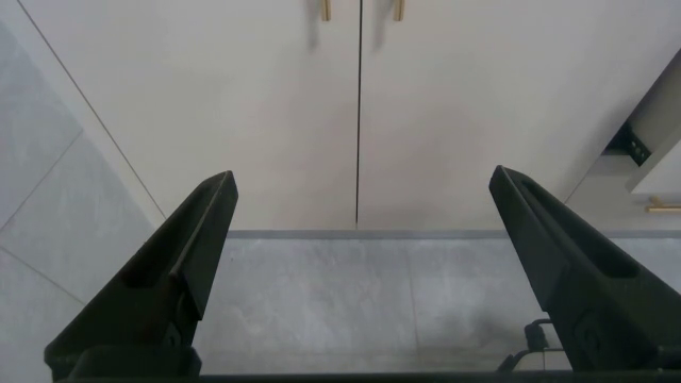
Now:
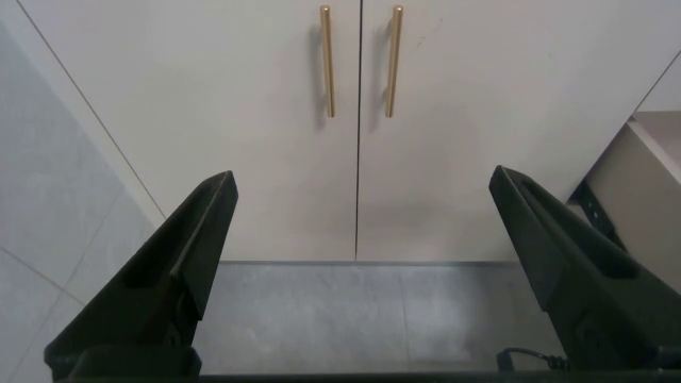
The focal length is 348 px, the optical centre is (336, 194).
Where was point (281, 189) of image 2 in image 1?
[268, 134]
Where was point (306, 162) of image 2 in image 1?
[297, 94]
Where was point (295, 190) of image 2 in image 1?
[284, 135]
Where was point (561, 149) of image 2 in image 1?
[601, 76]
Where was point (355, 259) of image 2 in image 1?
[356, 228]
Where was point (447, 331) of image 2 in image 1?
[460, 309]
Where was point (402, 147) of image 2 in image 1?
[411, 72]
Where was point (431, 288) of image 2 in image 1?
[441, 263]
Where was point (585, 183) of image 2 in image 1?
[624, 126]
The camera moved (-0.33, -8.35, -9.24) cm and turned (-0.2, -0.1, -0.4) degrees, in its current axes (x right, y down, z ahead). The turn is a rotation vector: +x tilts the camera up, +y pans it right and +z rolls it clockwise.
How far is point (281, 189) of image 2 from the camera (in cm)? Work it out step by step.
Same point in image 1: (268, 134)
Lens distortion: small
Corrected for the turn = (268, 134) rotated by (0.2, 0.1, 0.4) degrees = (269, 132)
Disparity in y = 132 - 189 = -57 px
Pixels from centre = 132 - 194 = -62 px
Depth = (focal length * move down - pixels from centre * move ahead) / disparity = (348 * (-8.35) - (-62) * (-9.24)) / (-57) = (-2905.8 - 572.88) / (-57) = -3478.68 / (-57) = 61.0 cm
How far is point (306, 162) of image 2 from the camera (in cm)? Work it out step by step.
Same point in image 1: (297, 94)
Lens distortion: small
Corrected for the turn = (297, 94) rotated by (0.2, 0.1, 0.4) degrees = (298, 92)
Disparity in y = 92 - 162 = -70 px
Pixels from centre = 92 - 194 = -102 px
Depth = (focal length * move down - pixels from centre * move ahead) / disparity = (348 * (-8.35) - (-102) * (-9.24)) / (-70) = (-2905.8 - 942.48) / (-70) = -3848.28 / (-70) = 55.0 cm
